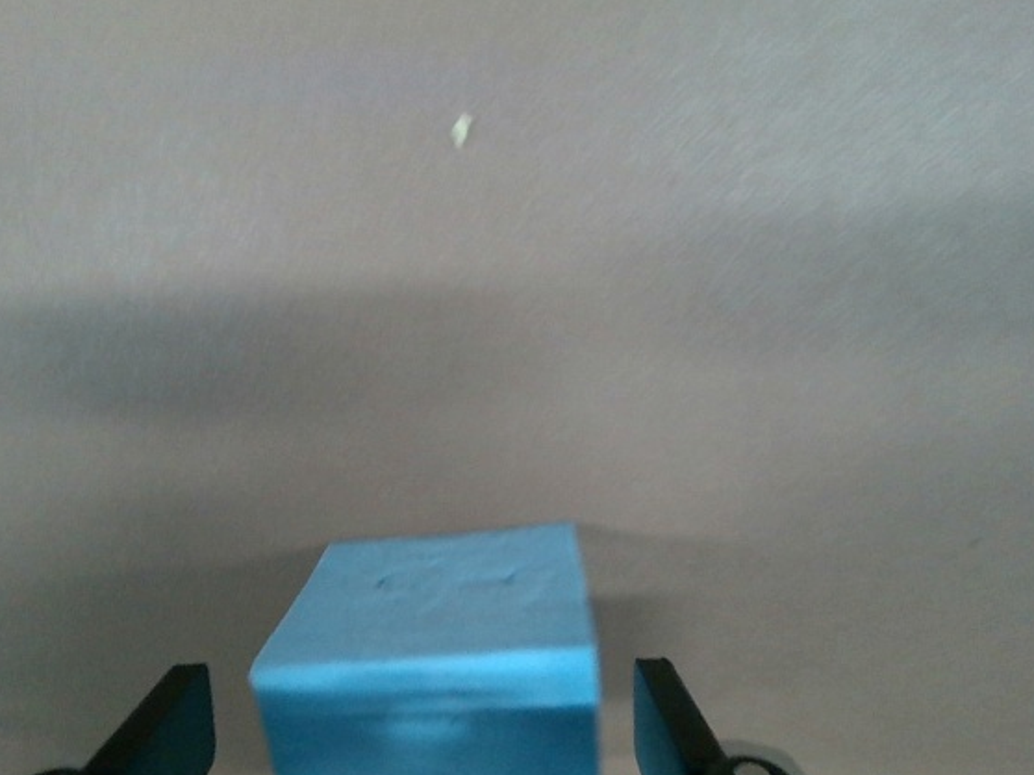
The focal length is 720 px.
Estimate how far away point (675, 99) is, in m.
0.15
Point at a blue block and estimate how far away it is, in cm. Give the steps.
Location: (423, 679)
Edges: (261, 701), (598, 689)
Span in the image = √((598 − 261)² + (701 − 689)²) = 337 px
Real span ≈ 5.9 cm
Depth = focal length × real span ÷ span in the image = 720 × 5.9 ÷ 337 = 12.6 cm
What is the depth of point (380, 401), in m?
0.17
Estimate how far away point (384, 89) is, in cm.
15.8
